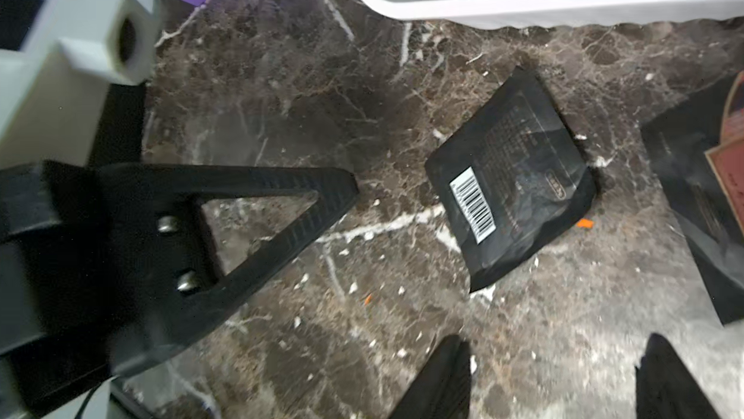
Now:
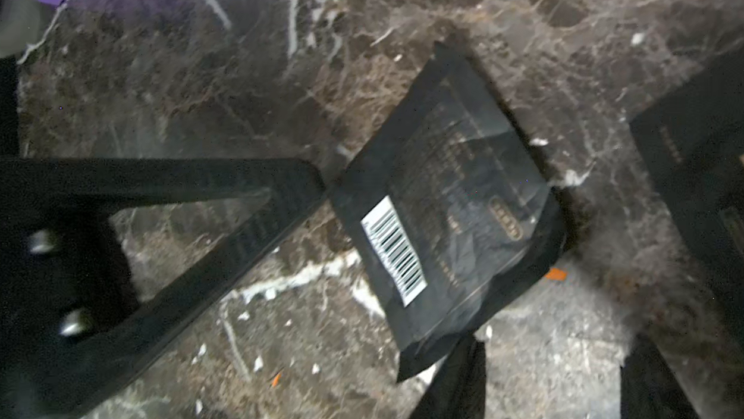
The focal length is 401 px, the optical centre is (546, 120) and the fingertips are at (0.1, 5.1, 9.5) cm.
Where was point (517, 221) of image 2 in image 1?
[563, 187]
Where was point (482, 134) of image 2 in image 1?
[543, 129]
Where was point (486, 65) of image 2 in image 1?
[548, 84]
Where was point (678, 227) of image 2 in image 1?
[666, 195]
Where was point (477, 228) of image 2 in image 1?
[535, 191]
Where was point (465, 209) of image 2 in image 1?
[528, 177]
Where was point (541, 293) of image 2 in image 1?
[575, 236]
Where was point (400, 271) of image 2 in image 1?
[476, 219]
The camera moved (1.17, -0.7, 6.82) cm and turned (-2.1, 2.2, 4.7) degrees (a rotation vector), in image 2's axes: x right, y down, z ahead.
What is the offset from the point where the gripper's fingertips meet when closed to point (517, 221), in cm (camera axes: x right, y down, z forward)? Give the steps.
In image 1: (563, 187)
Lens distortion: small
With the camera's turn undone = (563, 187) rotated by (2.1, -2.2, -4.7) degrees = (552, 171)
Shift in y = 171 - 221 = -50 px
Pixels from centre = 171 - 120 = 51 px
Depth = (focal length · move down - pixels from centre · move ahead) / shift = (401 · (-0.7) - 51 · 6.82) / (-50) = (-280.7 - 347.82) / (-50) = -628.52 / (-50) = 12.6 cm
Right of the camera ≈ -0.9 cm
Down from the camera ≈ 3.0 cm
From the fingertips = (right, down, depth) - fingertips = (-0.9, 3.0, 12.6) - (0.1, 5.1, 9.5) = (-1.0, -2.1, 3.1) cm
Between the fingers? no
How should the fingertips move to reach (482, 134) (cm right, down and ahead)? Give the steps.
In image 1: (543, 129)
Lens distortion: small
With the camera's turn undone = (543, 129) rotated by (2.1, -2.2, -4.7) degrees = (528, 115)
Shift in x = 528 - 482 = 46 px
Pixels from centre = 528 - 546 = -18 px
Depth = (focal length · move right - pixels from centre · move ahead) / shift = (401 · 1.17 - (-18) · 6.82) / 46 = (469.17 - (-122.76)) / 46 = 591.93 / 46 = 12.9 cm
Right of the camera = (x - centre x) · depth / focal length = (482 - 546) · 12.9 / 401 = -2.1 cm
Down from the camera = (y - centre y) · depth / focal length = (134 - 120) · 12.9 / 401 = 0.5 cm
From the fingertips = (right, down, depth) - fingertips = (-2.1, 0.5, 12.9) - (0.1, 5.1, 9.5) = (-2.2, -4.6, 3.4) cm
Between the fingers? no
